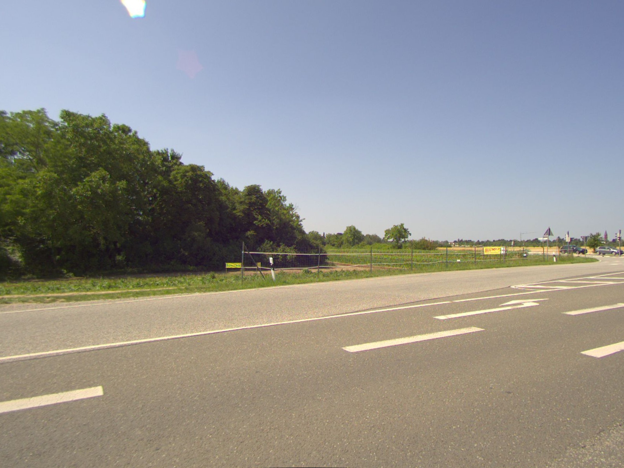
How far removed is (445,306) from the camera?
8284mm

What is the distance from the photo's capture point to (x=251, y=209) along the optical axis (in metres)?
49.9

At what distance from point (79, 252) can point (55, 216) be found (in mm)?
6023

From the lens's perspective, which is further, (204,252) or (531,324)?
(204,252)

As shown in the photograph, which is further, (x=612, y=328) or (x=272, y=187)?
(x=272, y=187)

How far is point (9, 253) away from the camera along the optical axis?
117 ft

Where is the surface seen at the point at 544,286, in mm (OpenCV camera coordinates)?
(7382, 1601, 12240)

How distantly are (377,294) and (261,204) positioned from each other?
137ft

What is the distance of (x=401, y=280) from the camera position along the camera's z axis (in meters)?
14.8

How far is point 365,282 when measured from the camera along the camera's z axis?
1393 centimetres

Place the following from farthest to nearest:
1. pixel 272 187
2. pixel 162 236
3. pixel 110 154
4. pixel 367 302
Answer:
pixel 272 187 → pixel 162 236 → pixel 110 154 → pixel 367 302

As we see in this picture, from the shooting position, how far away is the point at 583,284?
1309cm

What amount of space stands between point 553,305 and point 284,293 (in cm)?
659

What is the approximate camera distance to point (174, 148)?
55.5 m

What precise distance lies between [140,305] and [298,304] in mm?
3586

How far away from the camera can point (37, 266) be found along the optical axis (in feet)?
120

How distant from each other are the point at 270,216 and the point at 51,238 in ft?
80.2

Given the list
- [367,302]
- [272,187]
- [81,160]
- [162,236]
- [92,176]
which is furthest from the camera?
[272,187]

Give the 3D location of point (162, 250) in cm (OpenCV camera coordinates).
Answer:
(-1641, 173, 4185)

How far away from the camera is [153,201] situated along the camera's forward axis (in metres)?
45.2

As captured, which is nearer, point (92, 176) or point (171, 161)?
point (92, 176)

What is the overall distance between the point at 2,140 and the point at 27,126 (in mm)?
6086

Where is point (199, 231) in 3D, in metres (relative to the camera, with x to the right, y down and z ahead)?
(-12.16, -0.21, 41.44)
